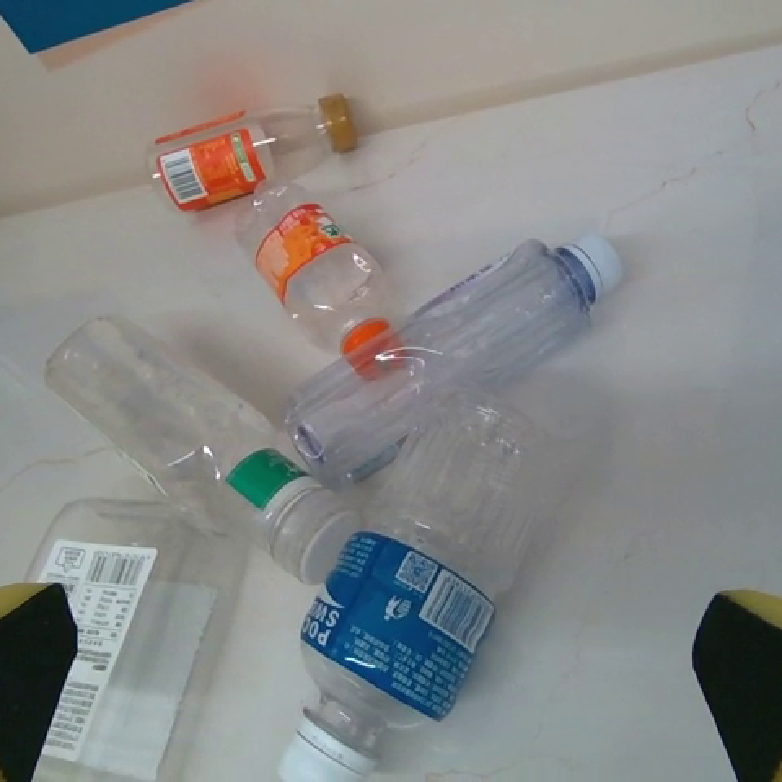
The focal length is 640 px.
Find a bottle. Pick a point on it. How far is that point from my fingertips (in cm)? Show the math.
Where the fingertips would meet: at (384, 619), depth ≈ 9.4 cm
Bottle: at (209, 163), depth ≈ 47.5 cm
Forward = object depth - fingertip depth = 47.5 - 9.4 = 38.1 cm
Right of the fingertips ≈ -12.5 cm
Down from the fingertips ≈ -20.3 cm
Total distance = sqrt(forward^2 + right^2 + down^2) = sqrt(38.1^2 + (-12.5)^2 + (-20.3)^2) = 44.9 cm
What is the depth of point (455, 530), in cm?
23.4
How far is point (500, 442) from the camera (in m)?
0.249
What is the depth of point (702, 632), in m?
0.093
